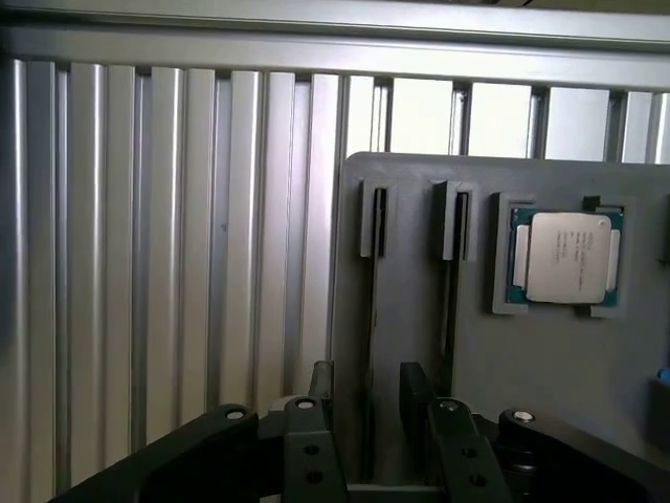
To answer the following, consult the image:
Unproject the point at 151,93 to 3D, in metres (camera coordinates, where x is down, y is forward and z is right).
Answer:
(-0.083, 0.209, -0.093)

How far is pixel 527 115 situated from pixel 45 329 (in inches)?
10.73

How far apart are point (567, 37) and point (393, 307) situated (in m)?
0.16

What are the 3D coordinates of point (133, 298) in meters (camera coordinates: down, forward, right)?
(0.022, 0.214, -0.105)

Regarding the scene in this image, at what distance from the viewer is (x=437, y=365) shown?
20.6 centimetres

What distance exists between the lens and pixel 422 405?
0.12 metres

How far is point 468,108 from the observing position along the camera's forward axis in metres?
0.21

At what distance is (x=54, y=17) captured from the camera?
204 mm

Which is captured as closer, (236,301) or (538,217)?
(538,217)

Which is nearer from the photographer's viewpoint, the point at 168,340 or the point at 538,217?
the point at 538,217

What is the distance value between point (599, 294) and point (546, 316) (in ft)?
0.08

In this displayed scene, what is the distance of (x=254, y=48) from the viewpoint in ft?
0.67

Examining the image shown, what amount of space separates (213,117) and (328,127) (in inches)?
2.31

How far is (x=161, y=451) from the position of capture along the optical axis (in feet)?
0.28

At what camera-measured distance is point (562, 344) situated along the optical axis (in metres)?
0.21

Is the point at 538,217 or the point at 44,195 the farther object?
the point at 44,195

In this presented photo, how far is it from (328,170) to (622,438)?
205mm

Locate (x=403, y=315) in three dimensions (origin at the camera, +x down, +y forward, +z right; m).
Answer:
(0.030, 0.206, 0.035)

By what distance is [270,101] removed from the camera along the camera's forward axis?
0.680 feet

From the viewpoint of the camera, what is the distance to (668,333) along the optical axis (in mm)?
206

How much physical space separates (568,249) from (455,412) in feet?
0.41
